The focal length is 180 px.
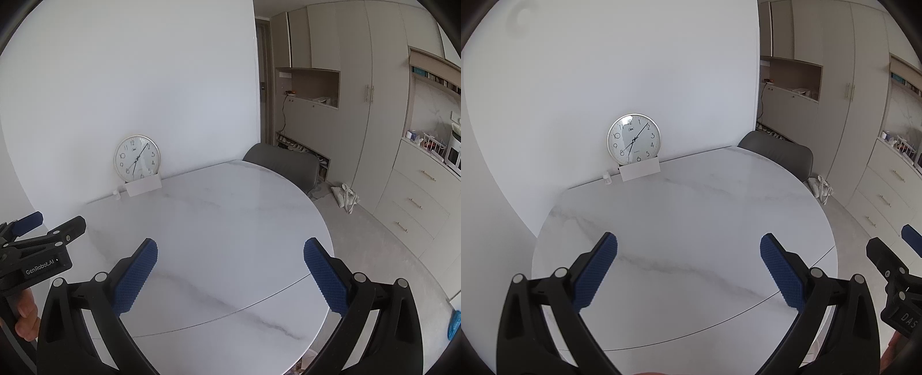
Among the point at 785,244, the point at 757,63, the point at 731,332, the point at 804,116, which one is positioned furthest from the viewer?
the point at 804,116

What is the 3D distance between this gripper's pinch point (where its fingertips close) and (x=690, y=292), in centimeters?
36.8

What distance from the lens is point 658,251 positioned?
51.3 cm

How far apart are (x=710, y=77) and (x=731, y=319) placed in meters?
0.917

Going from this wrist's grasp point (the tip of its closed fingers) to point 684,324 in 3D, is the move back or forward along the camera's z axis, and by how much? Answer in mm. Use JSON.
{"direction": "forward", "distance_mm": 208}

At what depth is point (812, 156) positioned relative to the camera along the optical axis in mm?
783

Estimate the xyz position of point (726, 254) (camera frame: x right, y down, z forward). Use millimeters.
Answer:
(113, 198, 493)

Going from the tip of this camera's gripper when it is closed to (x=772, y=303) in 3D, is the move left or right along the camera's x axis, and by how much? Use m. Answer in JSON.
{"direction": "right", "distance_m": 0.221}

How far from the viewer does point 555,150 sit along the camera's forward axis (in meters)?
0.653

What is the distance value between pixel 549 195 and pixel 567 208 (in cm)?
23.7

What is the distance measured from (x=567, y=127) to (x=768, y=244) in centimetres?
83.4

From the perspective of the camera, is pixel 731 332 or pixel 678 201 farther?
pixel 678 201

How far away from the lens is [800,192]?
0.662m

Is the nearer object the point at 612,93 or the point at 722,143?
the point at 612,93

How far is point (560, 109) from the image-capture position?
55.7 cm

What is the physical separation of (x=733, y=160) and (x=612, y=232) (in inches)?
25.85

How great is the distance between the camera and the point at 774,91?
1.951 metres

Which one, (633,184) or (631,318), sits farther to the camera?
(633,184)

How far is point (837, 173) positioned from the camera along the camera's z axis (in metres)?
1.429

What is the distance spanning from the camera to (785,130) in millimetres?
2047

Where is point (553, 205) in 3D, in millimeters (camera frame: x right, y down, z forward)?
(-777, 108, 807)

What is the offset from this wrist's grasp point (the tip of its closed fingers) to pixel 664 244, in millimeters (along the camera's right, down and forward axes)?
(-74, 144, 406)

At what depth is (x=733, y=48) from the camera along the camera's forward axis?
647 millimetres

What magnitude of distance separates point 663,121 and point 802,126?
181.7 cm

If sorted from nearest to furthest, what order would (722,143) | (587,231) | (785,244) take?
(785,244), (587,231), (722,143)

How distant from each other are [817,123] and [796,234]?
1.688 metres

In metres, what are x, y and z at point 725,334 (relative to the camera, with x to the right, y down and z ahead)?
(0.089, 0.351, 0.309)
